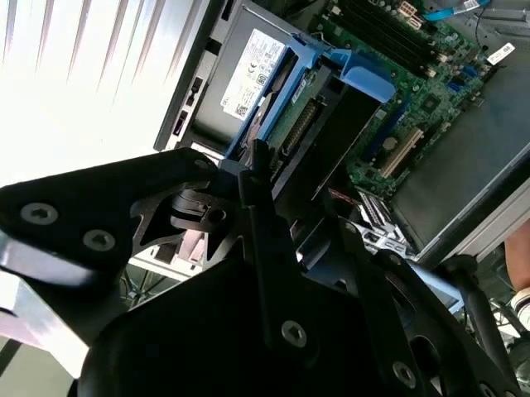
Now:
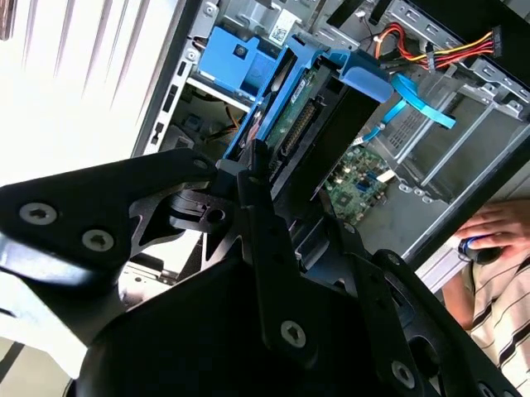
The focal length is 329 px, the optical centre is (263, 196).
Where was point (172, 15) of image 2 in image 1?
out of view
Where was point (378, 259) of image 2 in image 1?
on the gripper
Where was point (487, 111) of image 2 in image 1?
out of view
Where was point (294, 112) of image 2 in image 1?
moved
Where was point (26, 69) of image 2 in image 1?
out of view
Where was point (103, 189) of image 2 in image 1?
on the gripper
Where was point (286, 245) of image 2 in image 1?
on the gripper
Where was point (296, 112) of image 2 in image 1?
moved
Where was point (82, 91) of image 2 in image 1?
out of view
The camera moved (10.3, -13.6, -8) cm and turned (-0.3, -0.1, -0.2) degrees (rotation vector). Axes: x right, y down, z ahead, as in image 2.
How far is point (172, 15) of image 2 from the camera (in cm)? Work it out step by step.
Same point in image 1: out of view, so can't triangulate
Depth by eye ≈ 40.5 cm
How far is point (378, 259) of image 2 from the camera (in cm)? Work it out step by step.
Same point in image 1: it moves with the camera, so can't triangulate
Depth by eye ≈ 12.0 cm
